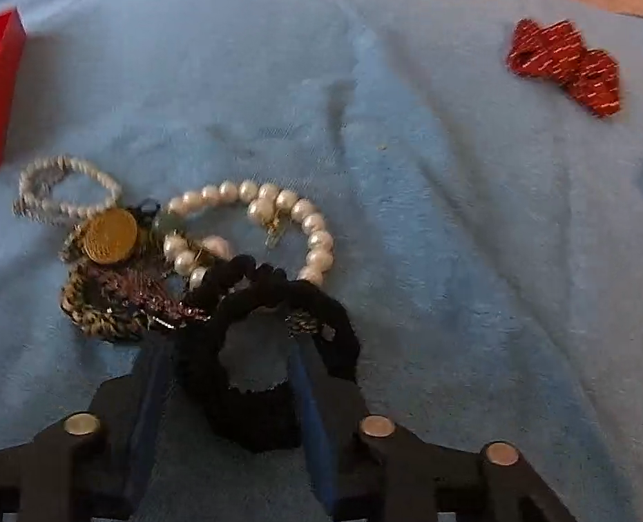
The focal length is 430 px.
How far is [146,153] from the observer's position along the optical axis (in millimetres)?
207

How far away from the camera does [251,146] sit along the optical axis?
20.9 centimetres

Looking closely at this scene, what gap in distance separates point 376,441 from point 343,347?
0.064 meters

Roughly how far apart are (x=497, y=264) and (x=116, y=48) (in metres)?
0.312

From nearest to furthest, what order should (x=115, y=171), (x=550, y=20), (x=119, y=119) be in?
(x=115, y=171), (x=119, y=119), (x=550, y=20)

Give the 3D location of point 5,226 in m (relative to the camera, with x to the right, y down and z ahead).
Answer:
(-0.163, -0.016, 0.176)

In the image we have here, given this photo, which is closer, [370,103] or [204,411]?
[204,411]

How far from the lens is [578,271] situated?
169mm

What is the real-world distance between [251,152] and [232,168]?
14 mm

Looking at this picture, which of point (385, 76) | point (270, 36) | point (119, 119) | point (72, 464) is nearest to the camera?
point (72, 464)

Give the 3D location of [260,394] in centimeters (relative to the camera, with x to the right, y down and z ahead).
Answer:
(-1.8, 4.2, 12.8)

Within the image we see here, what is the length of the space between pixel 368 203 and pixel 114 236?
0.111 metres

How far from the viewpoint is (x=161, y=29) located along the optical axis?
0.971 ft

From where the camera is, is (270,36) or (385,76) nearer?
(385,76)

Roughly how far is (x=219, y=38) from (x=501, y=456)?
0.310 m

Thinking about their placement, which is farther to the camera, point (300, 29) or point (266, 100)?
point (300, 29)

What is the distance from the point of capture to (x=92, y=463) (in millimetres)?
64

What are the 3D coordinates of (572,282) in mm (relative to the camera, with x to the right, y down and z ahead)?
(114, 11, 166)

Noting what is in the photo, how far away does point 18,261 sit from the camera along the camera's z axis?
163mm

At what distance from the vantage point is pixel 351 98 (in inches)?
9.18

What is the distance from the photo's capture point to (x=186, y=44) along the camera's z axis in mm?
276

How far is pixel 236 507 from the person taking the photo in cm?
11.4

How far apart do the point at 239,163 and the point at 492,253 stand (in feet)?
0.415
